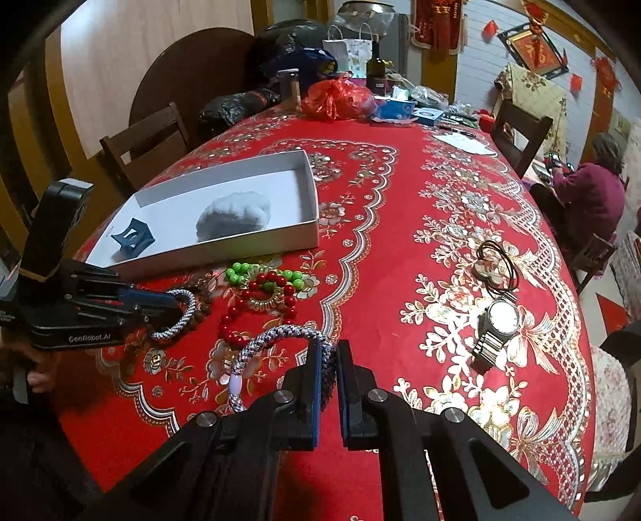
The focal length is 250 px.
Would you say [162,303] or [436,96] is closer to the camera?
[162,303]

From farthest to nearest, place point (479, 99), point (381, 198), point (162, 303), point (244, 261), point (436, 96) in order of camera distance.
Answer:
point (479, 99)
point (436, 96)
point (381, 198)
point (244, 261)
point (162, 303)

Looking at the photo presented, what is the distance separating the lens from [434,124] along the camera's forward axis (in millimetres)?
594

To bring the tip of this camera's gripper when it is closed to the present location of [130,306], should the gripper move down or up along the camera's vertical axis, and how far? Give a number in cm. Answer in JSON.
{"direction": "up", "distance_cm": 1.9}

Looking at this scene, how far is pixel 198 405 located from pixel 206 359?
0.04 meters

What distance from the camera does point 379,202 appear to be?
1.003ft

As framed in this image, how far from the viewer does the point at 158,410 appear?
0.493 feet

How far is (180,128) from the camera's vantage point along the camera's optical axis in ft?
2.58

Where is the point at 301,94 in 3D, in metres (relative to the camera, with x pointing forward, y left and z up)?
(0.699, 0.075, 0.685)

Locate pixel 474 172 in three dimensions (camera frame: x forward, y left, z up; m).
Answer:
(0.377, -0.297, 0.216)

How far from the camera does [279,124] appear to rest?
632 mm

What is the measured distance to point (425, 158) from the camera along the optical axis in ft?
1.35

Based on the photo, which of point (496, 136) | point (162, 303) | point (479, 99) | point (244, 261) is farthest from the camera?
point (479, 99)

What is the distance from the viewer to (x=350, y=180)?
0.35 meters

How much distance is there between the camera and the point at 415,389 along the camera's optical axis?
0.16 meters

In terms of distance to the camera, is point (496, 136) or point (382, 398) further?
point (496, 136)

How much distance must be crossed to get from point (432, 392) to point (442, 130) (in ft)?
2.44

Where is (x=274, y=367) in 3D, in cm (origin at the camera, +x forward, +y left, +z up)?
(17.6, 3.6, -6.2)

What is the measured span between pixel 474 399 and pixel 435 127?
29.91 inches

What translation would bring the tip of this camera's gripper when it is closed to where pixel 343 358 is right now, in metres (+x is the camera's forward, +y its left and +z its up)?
(-0.033, -0.008, 0.007)

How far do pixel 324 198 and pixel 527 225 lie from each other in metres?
0.31

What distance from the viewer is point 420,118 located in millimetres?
593

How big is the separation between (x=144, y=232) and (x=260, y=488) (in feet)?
1.14

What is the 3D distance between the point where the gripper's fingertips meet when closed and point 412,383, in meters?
0.08

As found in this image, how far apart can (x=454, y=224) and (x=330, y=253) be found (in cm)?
16.6

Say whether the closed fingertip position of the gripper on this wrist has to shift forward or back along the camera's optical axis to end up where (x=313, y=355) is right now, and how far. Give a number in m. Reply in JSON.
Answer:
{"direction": "back", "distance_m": 0.030}

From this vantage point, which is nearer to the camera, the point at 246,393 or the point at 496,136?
the point at 246,393
